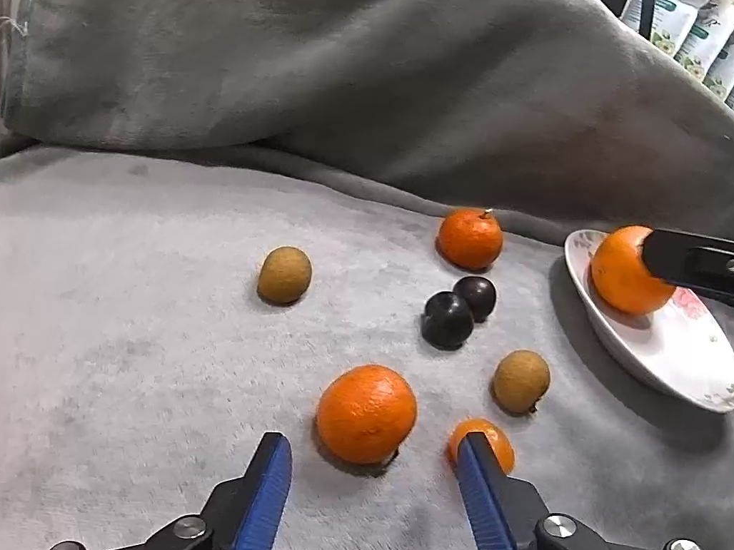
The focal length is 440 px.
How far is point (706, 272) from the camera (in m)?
0.121
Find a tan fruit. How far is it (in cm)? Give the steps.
Position in the image: (520, 382)
Opposite edges: (501, 406), (538, 355)
Apparent span = √((538 - 501)² + (406 - 355)²) = 63 px
Actual span ≈ 3.0 cm
Depth = focal length × actual span / apparent span = 440 × 3.0 / 63 = 21.0 cm
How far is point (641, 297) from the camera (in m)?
0.264
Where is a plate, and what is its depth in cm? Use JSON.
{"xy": [675, 347], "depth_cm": 28.9}
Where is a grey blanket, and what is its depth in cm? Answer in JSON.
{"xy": [91, 321], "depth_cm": 16.2}
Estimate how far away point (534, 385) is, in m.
0.191
